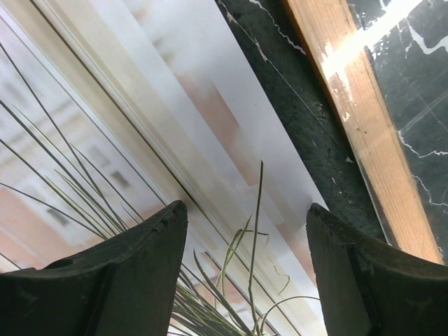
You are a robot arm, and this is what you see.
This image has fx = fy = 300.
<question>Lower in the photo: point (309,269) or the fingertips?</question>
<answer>In the photo, point (309,269) appears lower than the fingertips.</answer>
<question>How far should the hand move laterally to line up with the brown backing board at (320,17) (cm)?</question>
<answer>About 2.8 cm right, I think.</answer>
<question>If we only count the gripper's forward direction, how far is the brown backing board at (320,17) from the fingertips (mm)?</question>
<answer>32 mm more.</answer>
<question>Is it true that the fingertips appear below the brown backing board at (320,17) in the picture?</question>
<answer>Yes.</answer>
